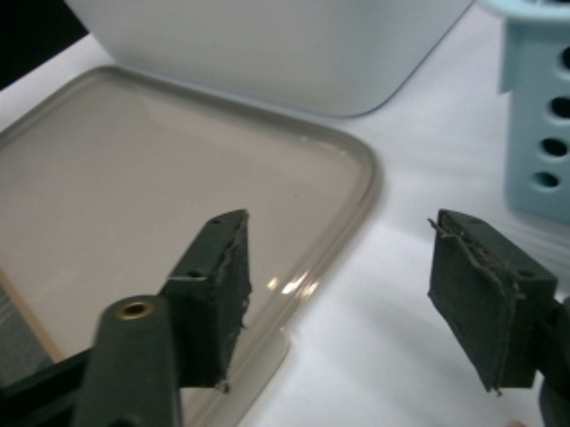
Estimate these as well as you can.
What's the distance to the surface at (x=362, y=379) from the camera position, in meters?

0.127 m

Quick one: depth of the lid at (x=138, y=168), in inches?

9.7 in

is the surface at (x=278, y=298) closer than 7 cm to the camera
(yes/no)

No

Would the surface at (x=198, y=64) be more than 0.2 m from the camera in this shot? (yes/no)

Yes

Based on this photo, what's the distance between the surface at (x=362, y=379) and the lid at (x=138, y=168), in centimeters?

18.7 cm

